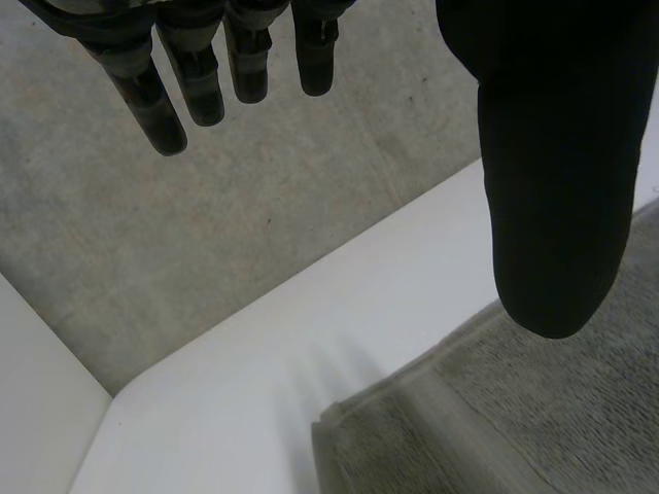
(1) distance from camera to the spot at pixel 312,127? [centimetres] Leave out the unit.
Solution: 64.2
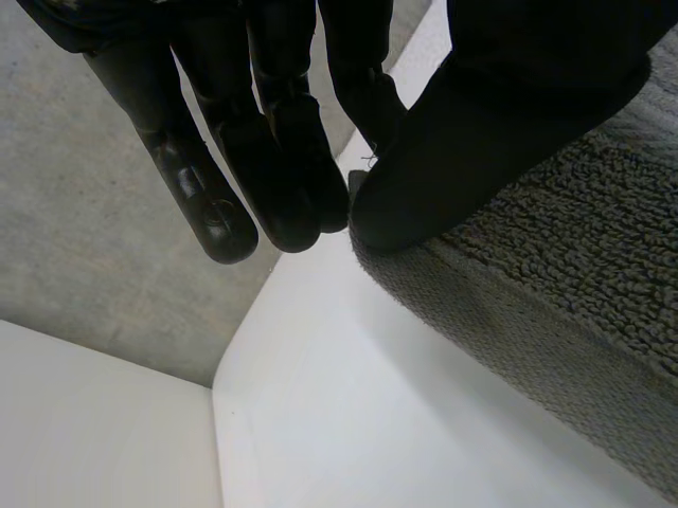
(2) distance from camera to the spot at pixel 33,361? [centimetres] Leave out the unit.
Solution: 43.4
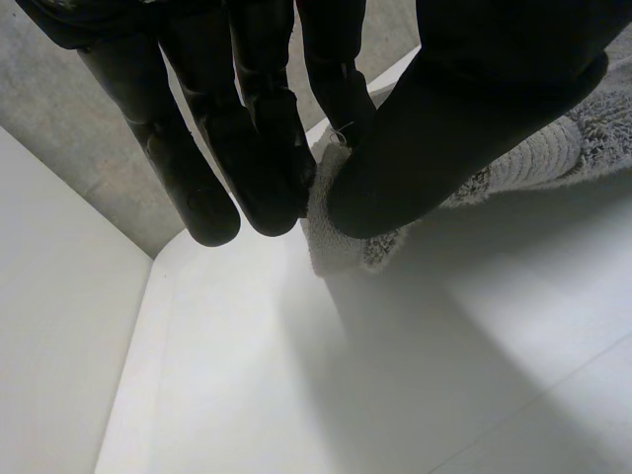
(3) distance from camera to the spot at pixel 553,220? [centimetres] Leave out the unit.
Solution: 20.6
